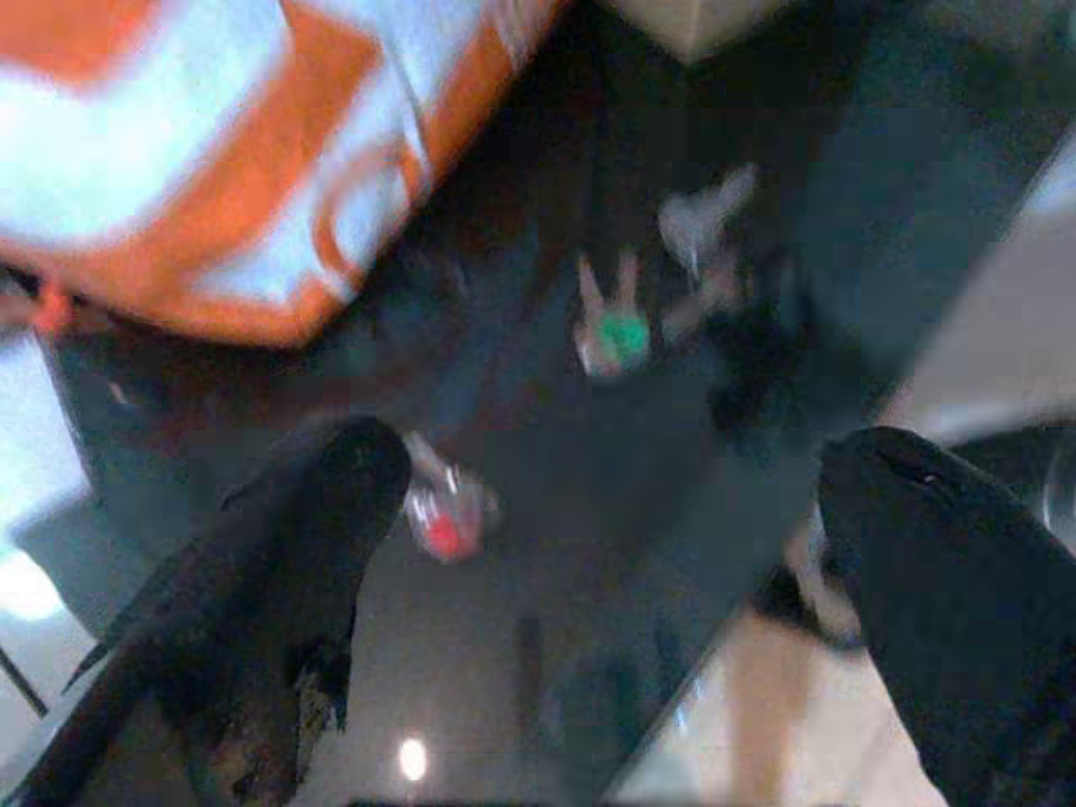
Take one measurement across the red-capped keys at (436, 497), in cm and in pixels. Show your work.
Real size: about 3.1 cm
Edge pixels: (412, 533), (458, 466)
Size in the image = sqrt((458 - 412)^2 + (533 - 466)^2) = 81 px
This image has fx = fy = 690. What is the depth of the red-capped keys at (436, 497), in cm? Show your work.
Distance from the camera = focal length * real size / size in the image = 690 * 3.1 / 81 = 26.4 cm
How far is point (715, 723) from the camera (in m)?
0.77
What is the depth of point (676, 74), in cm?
33.1
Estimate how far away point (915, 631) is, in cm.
7.8
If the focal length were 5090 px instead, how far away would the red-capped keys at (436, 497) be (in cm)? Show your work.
Distance from the camera = focal length * real size / size in the image = 5090 * 3.1 / 81 = 194.8 cm
